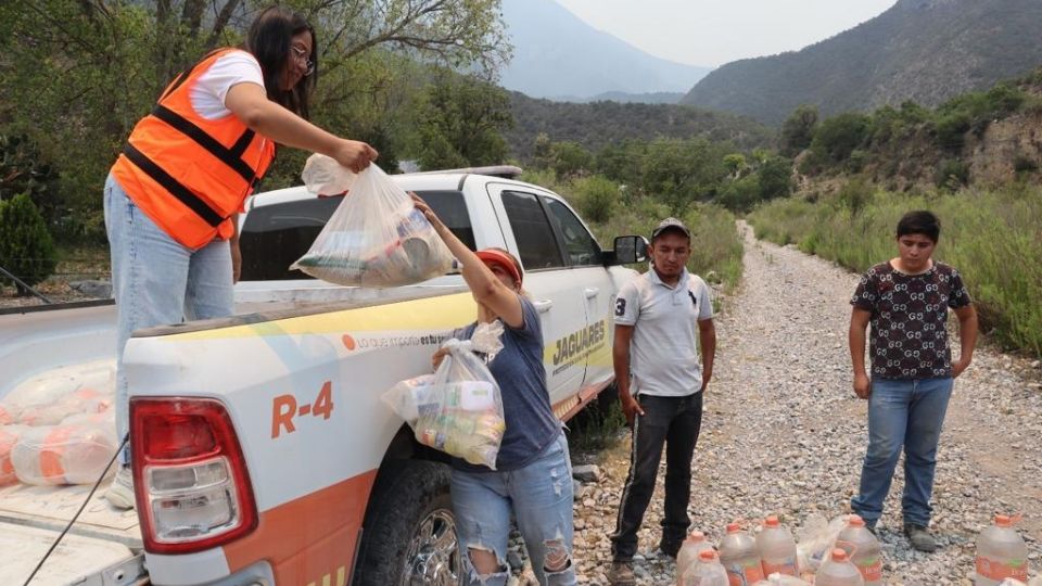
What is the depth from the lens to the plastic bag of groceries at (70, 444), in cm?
222.7
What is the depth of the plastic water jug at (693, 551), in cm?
285.5
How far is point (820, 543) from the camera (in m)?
3.154
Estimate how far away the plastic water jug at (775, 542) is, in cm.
294.7
